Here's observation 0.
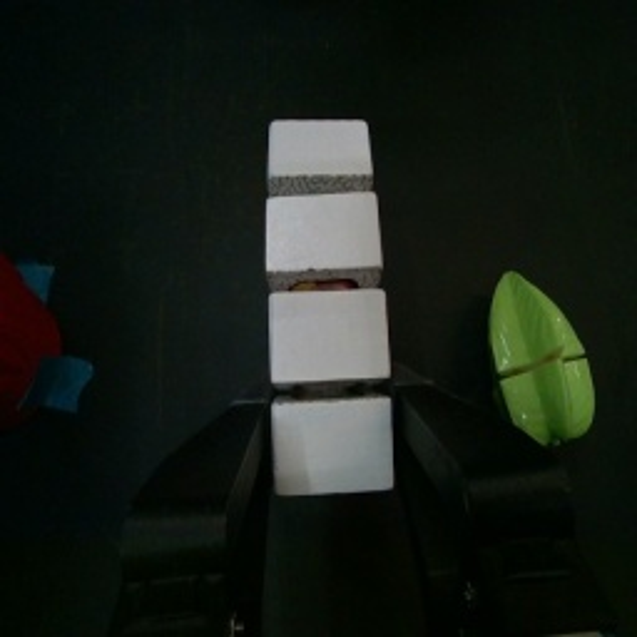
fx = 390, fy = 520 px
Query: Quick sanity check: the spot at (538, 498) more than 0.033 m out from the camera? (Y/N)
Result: Y
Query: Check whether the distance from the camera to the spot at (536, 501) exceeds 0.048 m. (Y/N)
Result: Y
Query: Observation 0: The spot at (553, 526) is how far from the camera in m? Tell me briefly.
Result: The depth is 0.073 m.
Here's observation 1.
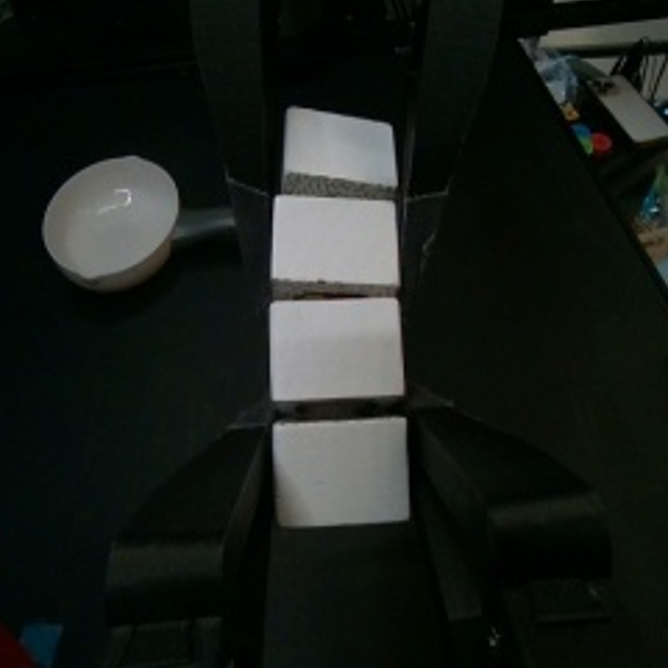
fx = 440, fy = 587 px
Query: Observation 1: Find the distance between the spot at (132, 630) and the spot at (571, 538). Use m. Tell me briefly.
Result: Around 0.073 m, point to point.
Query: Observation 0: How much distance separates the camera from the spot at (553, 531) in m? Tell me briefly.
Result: 0.073 m or so.
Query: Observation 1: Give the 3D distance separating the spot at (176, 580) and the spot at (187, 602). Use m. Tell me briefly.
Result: Straight line: 0.003 m.
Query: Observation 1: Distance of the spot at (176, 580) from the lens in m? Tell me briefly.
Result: Approximately 0.069 m.
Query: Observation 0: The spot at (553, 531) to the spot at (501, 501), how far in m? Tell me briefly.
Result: Approximately 0.011 m.
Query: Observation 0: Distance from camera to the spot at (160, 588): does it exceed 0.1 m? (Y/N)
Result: N
